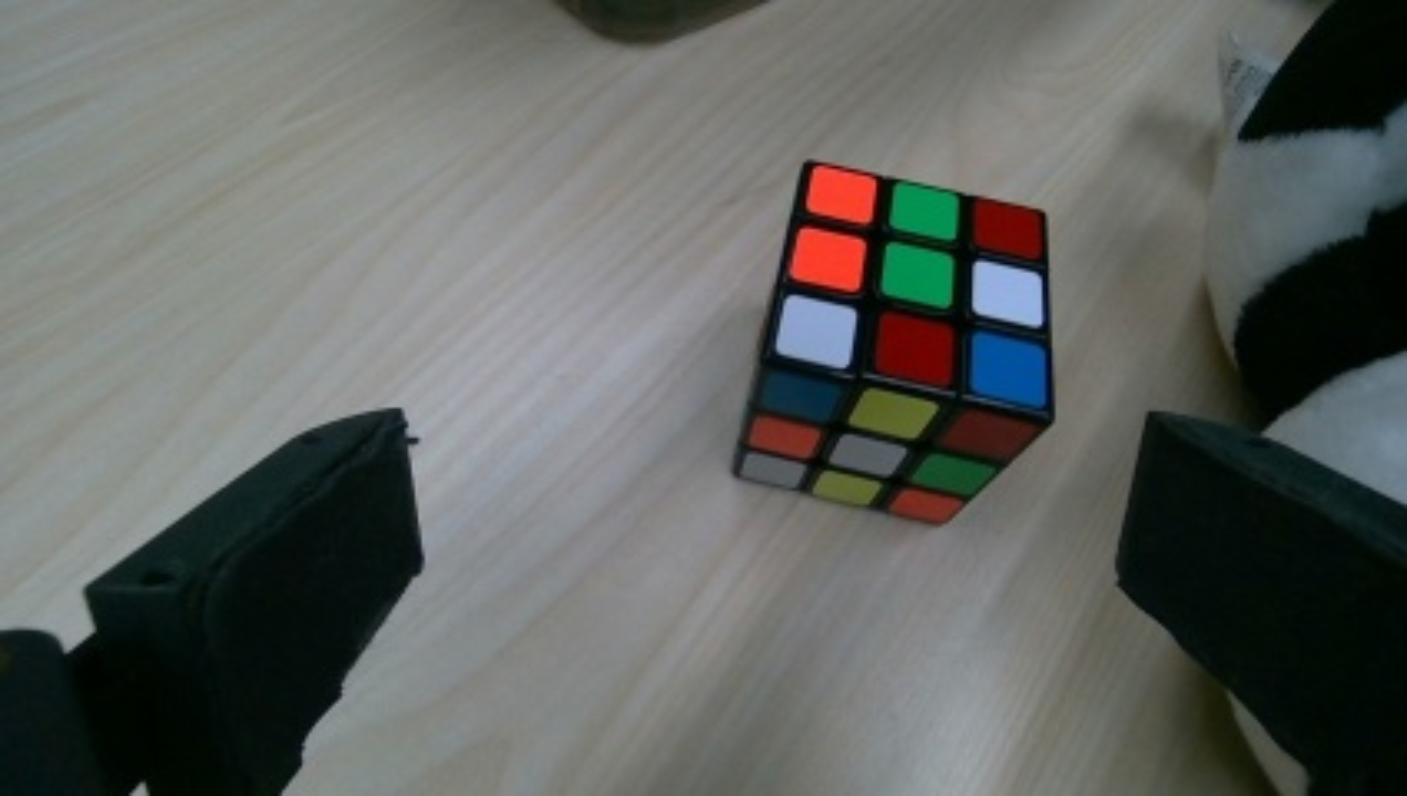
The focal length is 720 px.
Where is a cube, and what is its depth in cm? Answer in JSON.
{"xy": [900, 343], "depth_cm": 14.0}
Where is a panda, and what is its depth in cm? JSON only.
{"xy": [1319, 283], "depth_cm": 15.4}
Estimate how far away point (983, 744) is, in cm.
15.8
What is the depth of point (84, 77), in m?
0.242
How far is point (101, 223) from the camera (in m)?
0.212
